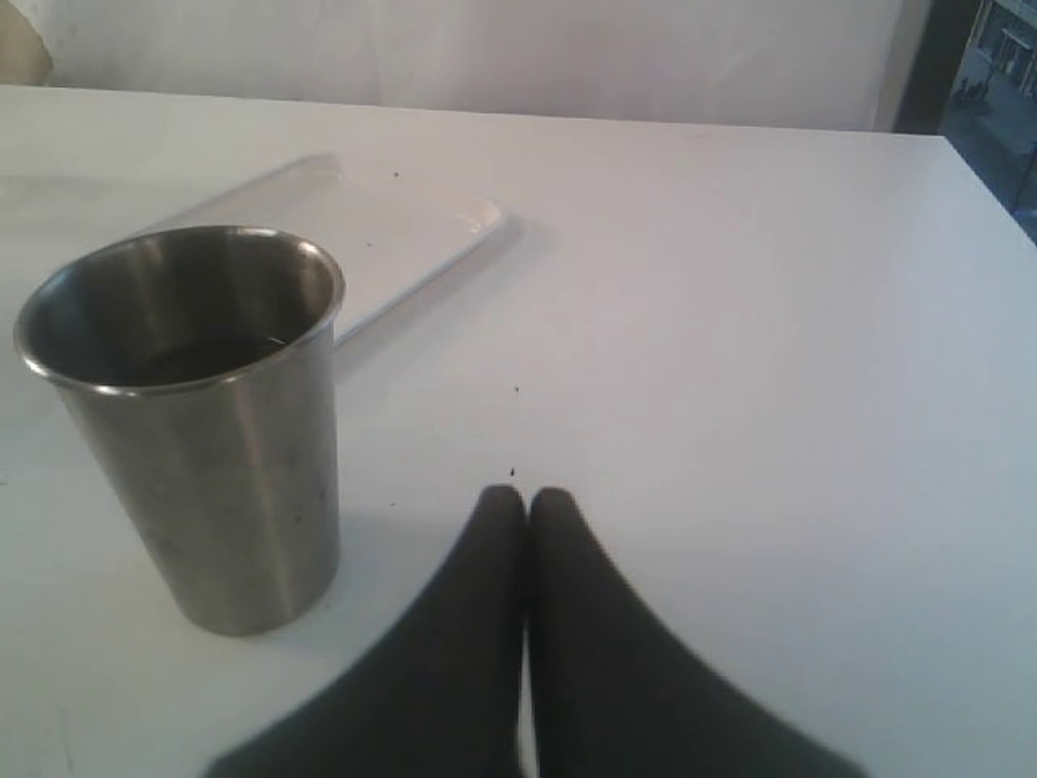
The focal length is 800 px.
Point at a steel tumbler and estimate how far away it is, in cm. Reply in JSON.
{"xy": [195, 438], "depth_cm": 22.0}
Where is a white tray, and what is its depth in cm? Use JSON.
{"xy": [349, 243], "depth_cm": 53.3}
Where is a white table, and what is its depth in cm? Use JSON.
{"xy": [778, 324], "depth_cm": 45.5}
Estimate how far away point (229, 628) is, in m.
0.285
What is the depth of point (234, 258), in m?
0.277
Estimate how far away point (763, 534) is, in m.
0.328
